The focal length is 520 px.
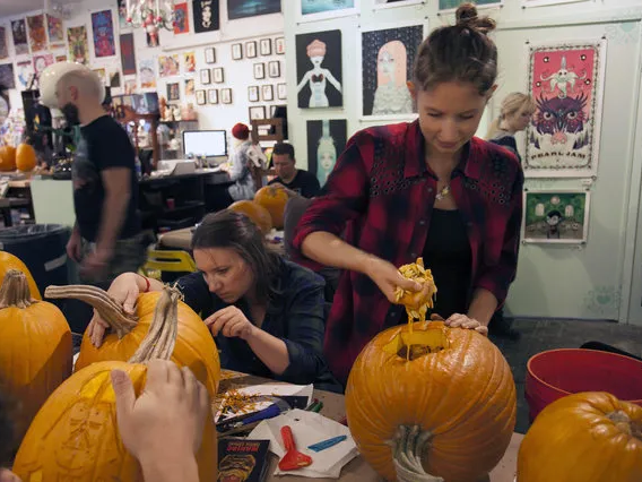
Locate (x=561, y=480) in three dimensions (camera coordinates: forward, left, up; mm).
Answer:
(706, -332, -330)

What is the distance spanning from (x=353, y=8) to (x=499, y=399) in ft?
13.5

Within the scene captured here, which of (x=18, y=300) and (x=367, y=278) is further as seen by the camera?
(x=367, y=278)

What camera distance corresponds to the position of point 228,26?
24.7 ft

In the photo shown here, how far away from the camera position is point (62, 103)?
2767 mm

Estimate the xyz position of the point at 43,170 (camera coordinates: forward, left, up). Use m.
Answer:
(6.12, 3.25, 0.83)

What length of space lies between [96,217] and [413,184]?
6.70 ft

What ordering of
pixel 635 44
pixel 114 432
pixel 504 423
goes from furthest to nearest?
pixel 635 44, pixel 504 423, pixel 114 432

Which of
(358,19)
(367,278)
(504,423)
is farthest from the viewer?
(358,19)

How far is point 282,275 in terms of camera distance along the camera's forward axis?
189cm

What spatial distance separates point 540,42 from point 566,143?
2.57ft

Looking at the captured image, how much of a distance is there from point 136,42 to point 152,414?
8911 mm

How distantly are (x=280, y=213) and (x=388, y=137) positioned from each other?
9.33ft

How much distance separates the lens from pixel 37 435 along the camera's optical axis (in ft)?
2.47

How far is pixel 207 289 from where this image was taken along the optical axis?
6.27ft

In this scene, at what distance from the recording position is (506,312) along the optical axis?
4.37 m

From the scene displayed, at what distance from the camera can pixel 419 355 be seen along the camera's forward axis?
957 mm

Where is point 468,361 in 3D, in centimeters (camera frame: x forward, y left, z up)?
(92, -26, -22)

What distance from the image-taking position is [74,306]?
1997mm

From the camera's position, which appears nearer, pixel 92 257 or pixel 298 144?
pixel 92 257

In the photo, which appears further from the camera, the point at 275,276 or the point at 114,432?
the point at 275,276

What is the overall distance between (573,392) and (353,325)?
2.14ft

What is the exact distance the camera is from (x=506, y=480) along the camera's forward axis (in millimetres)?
950
